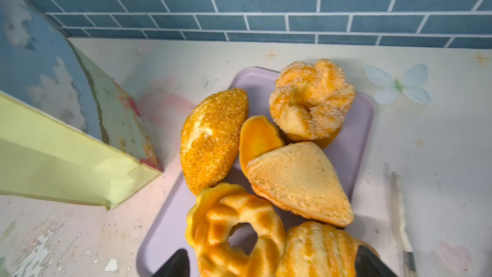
**Say how far the tool tip is from the seeded loaf at x=211, y=139. I need it in cm. Digits only.**
22.0

**Does the hand's line of travel pass the turnover at x=302, y=185 at a distance of 5.1 centimetres or less? Return a boolean.**
false

**the move, not forward, that aims the claw at the sugared twist at x=313, y=99? I need it in cm.**
right by 7.0, up by 1.0

**From the jaws, how far left or right is the croissant at x=317, y=255? I need it in cm.**
right by 5.7

